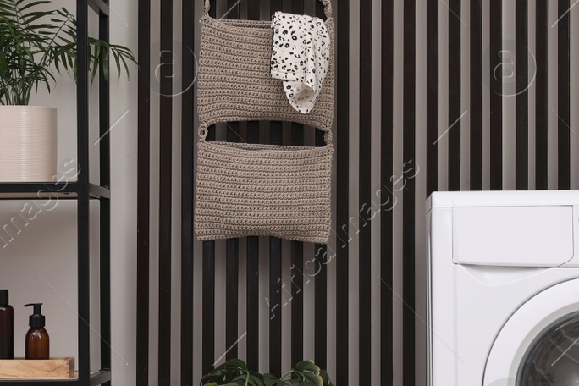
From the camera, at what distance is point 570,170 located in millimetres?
2664

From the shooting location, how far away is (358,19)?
8.89 feet

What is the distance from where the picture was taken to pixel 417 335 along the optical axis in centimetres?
265

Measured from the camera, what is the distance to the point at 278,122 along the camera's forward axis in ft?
8.88

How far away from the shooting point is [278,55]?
253 cm

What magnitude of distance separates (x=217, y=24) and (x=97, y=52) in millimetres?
296

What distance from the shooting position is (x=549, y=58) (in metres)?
2.68

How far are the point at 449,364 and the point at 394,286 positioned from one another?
48cm

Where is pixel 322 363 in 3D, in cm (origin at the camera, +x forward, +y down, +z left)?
(267, 43, -8)

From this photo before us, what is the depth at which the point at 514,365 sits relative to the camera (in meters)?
2.17

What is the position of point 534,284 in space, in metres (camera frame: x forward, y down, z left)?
(2.19, 0.19, -0.51)

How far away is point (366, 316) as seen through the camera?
2659 millimetres

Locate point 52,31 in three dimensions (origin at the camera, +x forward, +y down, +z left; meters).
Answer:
(2.72, -0.40, 0.60)

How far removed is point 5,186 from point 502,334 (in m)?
1.12

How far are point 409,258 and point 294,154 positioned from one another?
0.39 metres

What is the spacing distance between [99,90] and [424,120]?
815 millimetres

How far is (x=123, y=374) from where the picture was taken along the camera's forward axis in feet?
8.84

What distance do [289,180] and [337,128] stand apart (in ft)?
0.71
